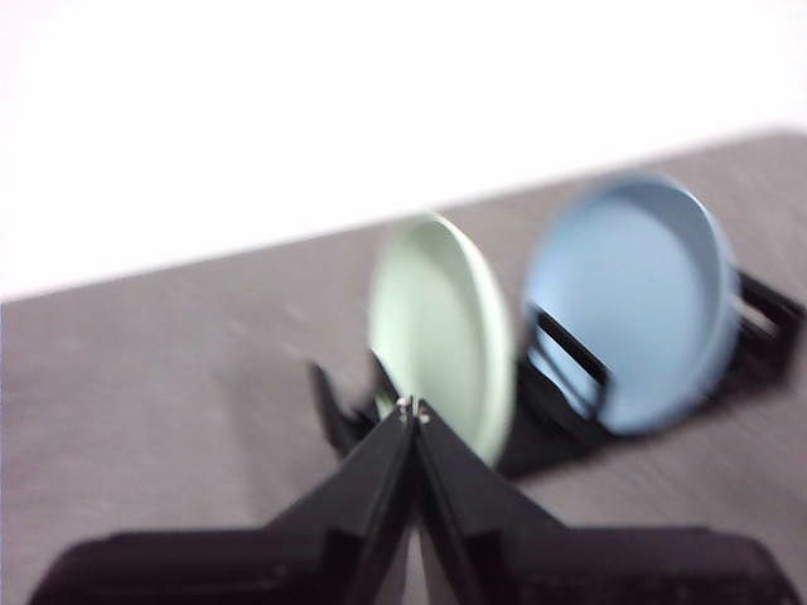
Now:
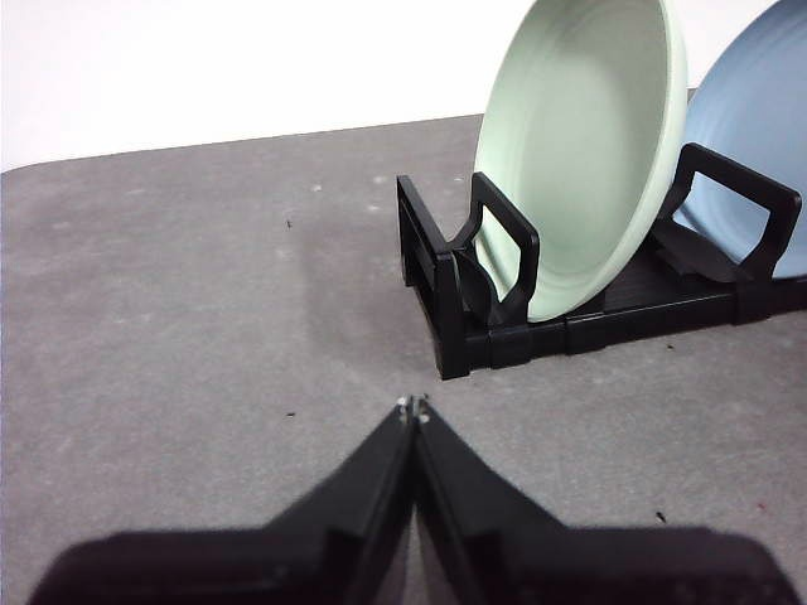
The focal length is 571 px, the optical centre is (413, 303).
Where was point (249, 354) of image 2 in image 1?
hidden
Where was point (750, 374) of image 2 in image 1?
[592, 520]
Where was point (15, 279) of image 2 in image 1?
out of view
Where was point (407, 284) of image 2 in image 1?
[328, 445]
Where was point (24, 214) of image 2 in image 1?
out of view
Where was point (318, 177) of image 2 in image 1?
[242, 314]
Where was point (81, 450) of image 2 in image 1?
out of view
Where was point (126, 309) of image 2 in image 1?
[80, 499]
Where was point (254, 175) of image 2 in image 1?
[181, 317]
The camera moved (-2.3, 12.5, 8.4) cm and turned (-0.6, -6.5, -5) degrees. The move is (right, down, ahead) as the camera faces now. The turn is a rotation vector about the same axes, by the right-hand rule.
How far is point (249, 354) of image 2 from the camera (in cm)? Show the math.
Match in image 1: hidden, so can't triangulate
Estimated depth ≈ 34.9 cm
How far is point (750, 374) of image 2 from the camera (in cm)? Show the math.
Match in image 1: (592, 520)
Lens distortion: small
Without the rotation = (592, 520) rotated by (0.6, 6.5, 5) degrees = (645, 540)
Shift in y = 540 - 374 = 166 px
Pixels from centre = 540 - 303 = 237 px
Depth = (focal length * move down - pixels from centre * move ahead) / shift = (571 * 12.5 - 237 * 8.4) / 166 = (7137.5 - 1990.8) / 166 = 5146.7 / 166 = 31.0 cm
